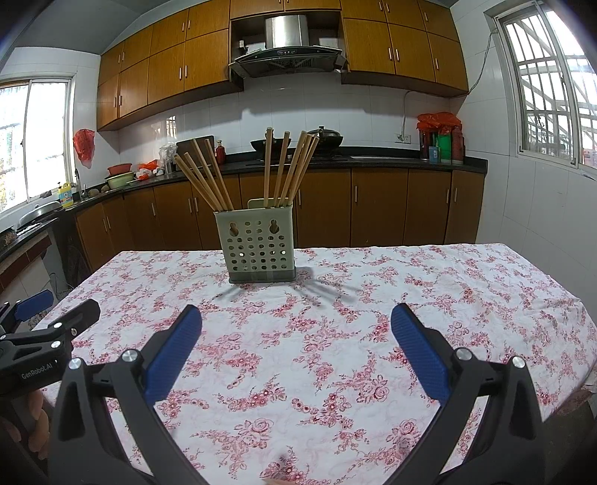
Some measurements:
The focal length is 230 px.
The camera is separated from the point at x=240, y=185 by 5.0 ft.
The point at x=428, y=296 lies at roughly 1.2 ft from the camera.
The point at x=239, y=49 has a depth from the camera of 4.9 ft.
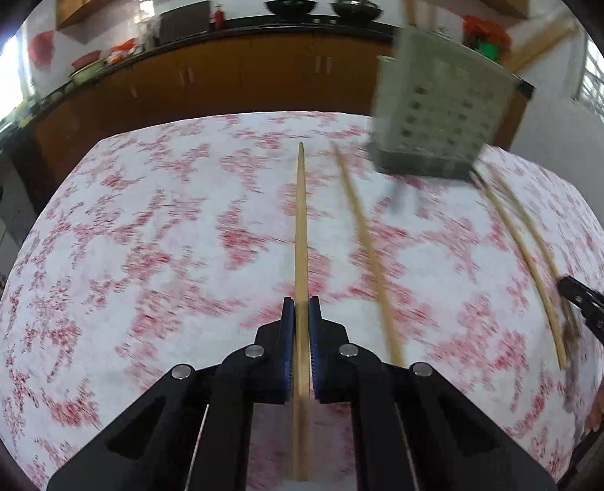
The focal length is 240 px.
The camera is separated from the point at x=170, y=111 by 3.8 ft.
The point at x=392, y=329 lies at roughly 0.4 ft from the camera.
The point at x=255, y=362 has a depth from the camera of 0.2 ft.
